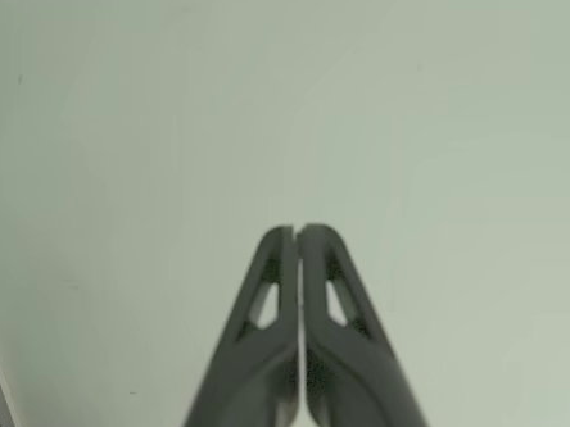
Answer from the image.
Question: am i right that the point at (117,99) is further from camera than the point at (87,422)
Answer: No

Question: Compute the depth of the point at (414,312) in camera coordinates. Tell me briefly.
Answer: Measured from the camera, the point at (414,312) is 81.9 centimetres away.

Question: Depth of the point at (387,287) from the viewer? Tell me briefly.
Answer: The range from the camera to the point at (387,287) is 79.6 centimetres.

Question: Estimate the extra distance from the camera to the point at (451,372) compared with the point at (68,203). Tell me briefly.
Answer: Depth-wise, the point at (451,372) exceeds the point at (68,203) by 13.3 centimetres.

